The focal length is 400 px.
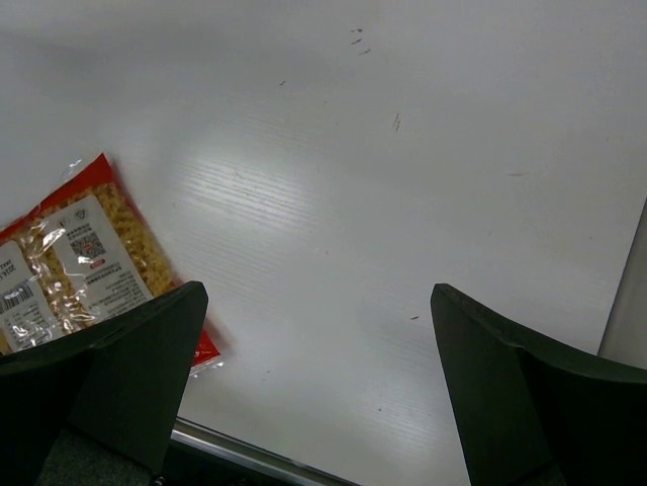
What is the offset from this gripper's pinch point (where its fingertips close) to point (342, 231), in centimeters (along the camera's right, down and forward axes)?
(1.5, -2.7, 22.5)

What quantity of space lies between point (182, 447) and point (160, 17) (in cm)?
42.6

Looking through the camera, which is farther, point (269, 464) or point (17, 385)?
point (269, 464)

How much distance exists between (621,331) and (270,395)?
32.4cm

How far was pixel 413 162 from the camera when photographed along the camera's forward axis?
0.370 meters

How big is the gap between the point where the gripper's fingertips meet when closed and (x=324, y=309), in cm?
23.0

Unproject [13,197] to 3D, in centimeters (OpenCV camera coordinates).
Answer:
(-33.0, -4.4, 40.6)

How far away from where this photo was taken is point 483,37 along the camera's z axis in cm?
36.6

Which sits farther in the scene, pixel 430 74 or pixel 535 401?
pixel 430 74

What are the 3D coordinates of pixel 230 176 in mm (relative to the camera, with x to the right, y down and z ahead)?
(-99, -62, 386)

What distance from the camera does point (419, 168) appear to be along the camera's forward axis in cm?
36.9

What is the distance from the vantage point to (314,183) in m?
0.378

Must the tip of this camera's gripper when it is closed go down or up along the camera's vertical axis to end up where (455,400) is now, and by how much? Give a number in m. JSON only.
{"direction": "down", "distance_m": 0.031}

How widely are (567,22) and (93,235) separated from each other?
474 mm

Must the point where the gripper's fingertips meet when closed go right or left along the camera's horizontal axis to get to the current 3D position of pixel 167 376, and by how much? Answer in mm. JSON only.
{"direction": "left", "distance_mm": 43}

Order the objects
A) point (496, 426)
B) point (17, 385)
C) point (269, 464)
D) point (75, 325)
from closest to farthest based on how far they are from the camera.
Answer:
point (17, 385)
point (496, 426)
point (75, 325)
point (269, 464)

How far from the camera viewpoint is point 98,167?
381 mm

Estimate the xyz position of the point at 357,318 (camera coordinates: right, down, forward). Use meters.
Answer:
(0.023, 0.073, 0.371)

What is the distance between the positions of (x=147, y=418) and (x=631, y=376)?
0.355ft

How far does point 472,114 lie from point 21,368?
14.79 inches

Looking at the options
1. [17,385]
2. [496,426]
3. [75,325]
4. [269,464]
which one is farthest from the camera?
[269,464]

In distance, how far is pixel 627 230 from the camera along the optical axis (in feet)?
1.150

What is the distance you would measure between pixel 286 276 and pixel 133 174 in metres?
0.185

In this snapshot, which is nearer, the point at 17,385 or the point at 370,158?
the point at 17,385

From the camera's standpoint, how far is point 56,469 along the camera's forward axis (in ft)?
0.239

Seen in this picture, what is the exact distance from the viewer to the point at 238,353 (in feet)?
1.249

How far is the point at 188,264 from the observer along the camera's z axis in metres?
0.387
